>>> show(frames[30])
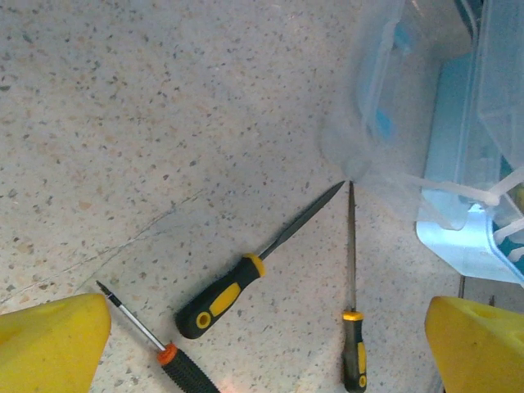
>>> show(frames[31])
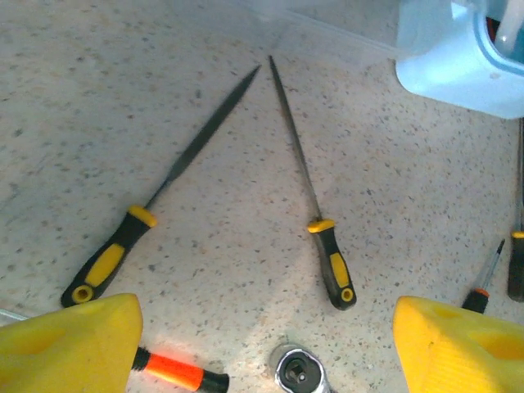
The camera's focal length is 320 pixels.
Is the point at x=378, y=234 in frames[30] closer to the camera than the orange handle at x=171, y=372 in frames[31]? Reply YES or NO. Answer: NO
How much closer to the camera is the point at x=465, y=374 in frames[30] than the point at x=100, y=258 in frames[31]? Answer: 0.082 m
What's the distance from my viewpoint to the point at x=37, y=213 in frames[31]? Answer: 0.162 m
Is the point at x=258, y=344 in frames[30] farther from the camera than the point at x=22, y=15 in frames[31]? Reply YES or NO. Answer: YES
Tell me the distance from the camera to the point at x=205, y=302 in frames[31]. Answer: 0.190 m
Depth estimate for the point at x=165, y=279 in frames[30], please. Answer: 0.172 m
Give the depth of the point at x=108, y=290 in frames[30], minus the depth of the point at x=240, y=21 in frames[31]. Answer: -0.051 m
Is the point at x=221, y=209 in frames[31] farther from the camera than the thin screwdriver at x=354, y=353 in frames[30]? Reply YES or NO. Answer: NO
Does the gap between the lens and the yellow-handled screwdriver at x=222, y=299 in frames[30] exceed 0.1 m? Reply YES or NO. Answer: YES
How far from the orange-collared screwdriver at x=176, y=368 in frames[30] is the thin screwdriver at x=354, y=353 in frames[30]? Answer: 0.146 m
